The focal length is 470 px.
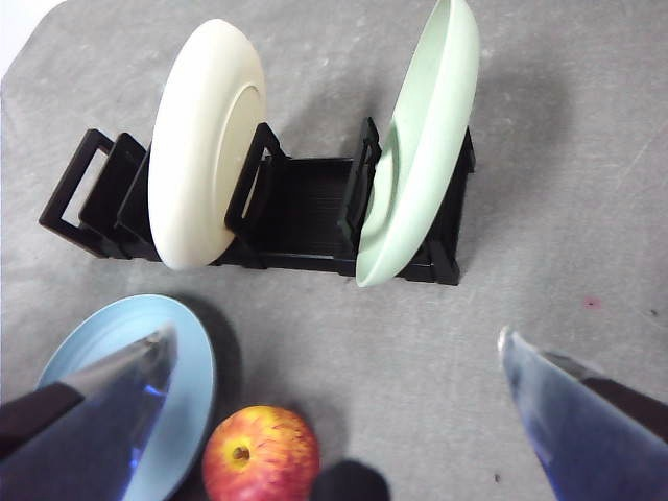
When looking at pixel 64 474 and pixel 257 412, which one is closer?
pixel 64 474

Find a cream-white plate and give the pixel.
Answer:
(205, 147)

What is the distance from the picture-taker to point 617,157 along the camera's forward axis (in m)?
0.37

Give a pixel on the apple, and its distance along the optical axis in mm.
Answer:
(261, 453), 294 mm

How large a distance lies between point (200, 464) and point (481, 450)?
0.22m

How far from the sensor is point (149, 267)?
1.625ft

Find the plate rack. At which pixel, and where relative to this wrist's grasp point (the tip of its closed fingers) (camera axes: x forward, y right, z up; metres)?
(299, 209), offset (0.321, -0.042, 0.064)

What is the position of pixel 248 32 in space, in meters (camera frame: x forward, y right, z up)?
(0.625, -0.124, 0.286)

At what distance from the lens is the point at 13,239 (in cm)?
60.2

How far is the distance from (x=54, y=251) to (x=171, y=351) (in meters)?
0.53

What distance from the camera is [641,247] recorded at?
331 mm

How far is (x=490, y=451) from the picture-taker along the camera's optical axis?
308 millimetres

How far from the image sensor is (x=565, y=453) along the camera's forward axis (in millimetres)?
103

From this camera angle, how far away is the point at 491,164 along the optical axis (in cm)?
40.5

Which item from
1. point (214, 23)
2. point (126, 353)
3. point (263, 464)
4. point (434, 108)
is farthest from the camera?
point (214, 23)

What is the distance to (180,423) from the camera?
39.5 cm

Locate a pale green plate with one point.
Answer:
[416,147]

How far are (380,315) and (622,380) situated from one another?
169 millimetres

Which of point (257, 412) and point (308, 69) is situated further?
point (308, 69)

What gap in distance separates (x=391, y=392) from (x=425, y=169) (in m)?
0.18

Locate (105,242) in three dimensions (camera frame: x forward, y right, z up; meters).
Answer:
(0.494, -0.247, 0.007)
